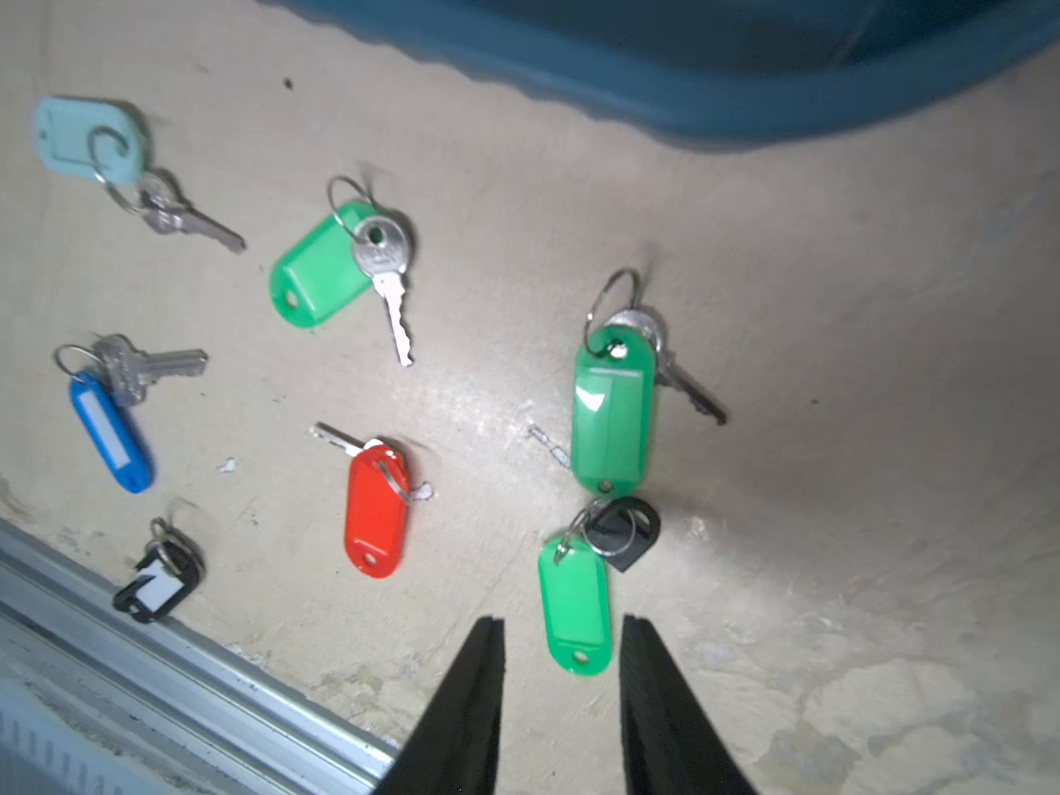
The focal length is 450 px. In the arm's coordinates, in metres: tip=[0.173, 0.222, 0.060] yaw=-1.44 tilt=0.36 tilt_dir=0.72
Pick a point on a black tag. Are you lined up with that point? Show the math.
Black tag: at (624, 528)
Spot straight below the gripper: (592, 546)
Gap right in the image: about 0.009 m
Gap up in the image: about 0.006 m
Image right, in the arm's axes = (cos(yaw), sin(yaw)) = (cos(-1.44), sin(-1.44)) = (0.130, -0.991)
Image up, in the arm's axes = (-sin(yaw), cos(yaw)) = (0.991, 0.130)
Move = gap right * image right + gap up * image up = 0.009 * (0.130, -0.991) + 0.006 * (0.991, 0.130) = (0.007, -0.008) m
New position = tip + move = (0.173, 0.222) + (0.007, -0.008) = (0.180, 0.214) m
Length of the move = sqrt(0.007^2 + (-0.008)^2) = 0.011 m
Lined up (within 0.02 m)? 0.011 < 0.02, so yes
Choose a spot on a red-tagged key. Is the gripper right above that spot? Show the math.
Red-tagged key: at (376, 473)
Spot straight below the gripper: (592, 546)
Gap right in the image: about -0.072 m
Gap up in the image: about 0.017 m
Image right, in the arm's axes = (cos(yaw), sin(yaw)) = (cos(-1.44), sin(-1.44)) = (0.130, -0.991)
Image up, in the arm's axes = (-sin(yaw), cos(yaw)) = (0.991, 0.130)
Move = gap right * image right + gap up * image up = -0.072 * (0.130, -0.991) + 0.017 * (0.991, 0.130) = (0.007, 0.074) m
New position = tip + move = (0.173, 0.222) + (0.007, 0.074) = (0.180, 0.296) m
Length of the move = sqrt(0.007^2 + 0.074^2) = 0.074 m
Lined up (within 0.02 m)? 0.074 >= 0.02, so no
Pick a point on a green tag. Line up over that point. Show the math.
Green tag: at (575, 584)
Spot straight below the gripper: (592, 546)
Gap right in the image: about -0.006 m
Gap up in the image: about -0.014 m
Image right, in the arm's axes = (cos(yaw), sin(yaw)) = (cos(-1.44), sin(-1.44)) = (0.130, -0.991)
Image up, in the arm's axes = (-sin(yaw), cos(yaw)) = (0.991, 0.130)
Move = gap right * image right + gap up * image up = -0.006 * (0.130, -0.991) + (-0.014) * (0.991, 0.130) = (-0.015, 0.004) m
New position = tip + move = (0.173, 0.222) + (-0.015, 0.004) = (0.158, 0.226) m
Length of the move = sqrt((-0.015)^2 + 0.004^2) = 0.016 m
Lined up already (within 0.02 m)? 0.016 < 0.02, so yes
